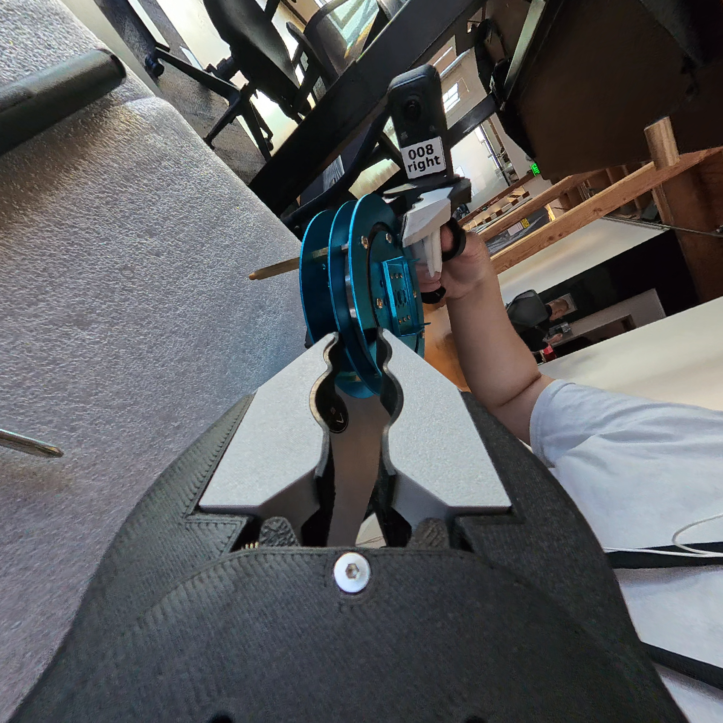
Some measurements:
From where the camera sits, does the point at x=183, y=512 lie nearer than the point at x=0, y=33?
Yep.
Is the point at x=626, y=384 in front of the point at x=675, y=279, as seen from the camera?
Yep.
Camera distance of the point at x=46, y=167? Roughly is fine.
About 5 inches.
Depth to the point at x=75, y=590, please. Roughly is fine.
About 4 inches.
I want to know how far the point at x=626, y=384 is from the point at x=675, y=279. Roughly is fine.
About 137 inches.
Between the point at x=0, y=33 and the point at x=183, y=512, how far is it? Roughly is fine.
About 10 inches.
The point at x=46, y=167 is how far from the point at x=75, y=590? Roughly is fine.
About 7 inches.
